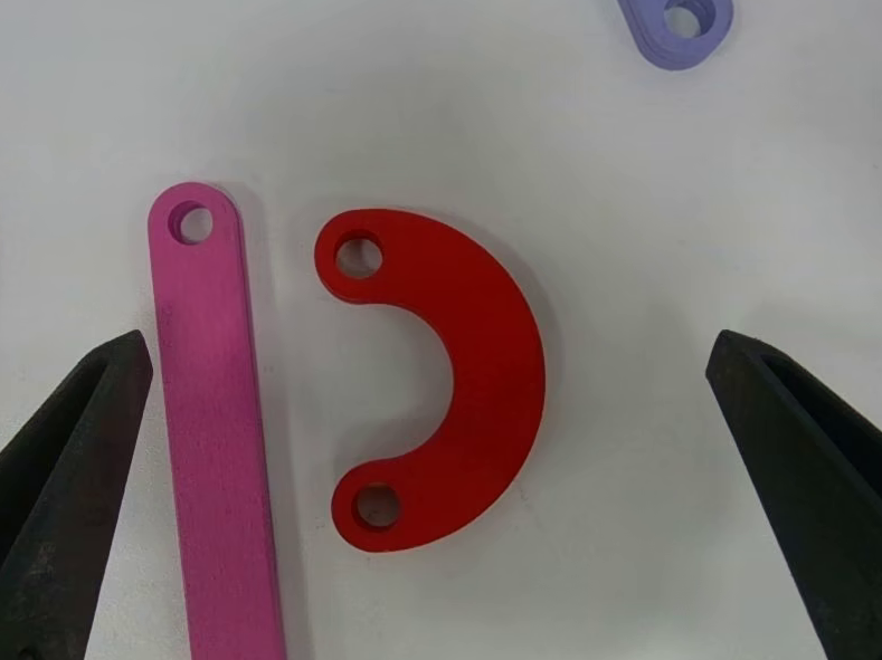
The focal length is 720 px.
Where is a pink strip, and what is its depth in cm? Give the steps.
Position in the image: (200, 276)
Opposite edges: (173, 485), (266, 476)
Apparent size = √((266 - 173)² + (485 - 476)²) = 93 px
Physical size ≈ 1.9 cm
Depth = focal length × physical size / apparent size = 720 × 1.9 / 93 = 14.7 cm
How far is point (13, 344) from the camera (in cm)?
15.4
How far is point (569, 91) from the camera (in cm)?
15.4
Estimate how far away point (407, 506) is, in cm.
14.5
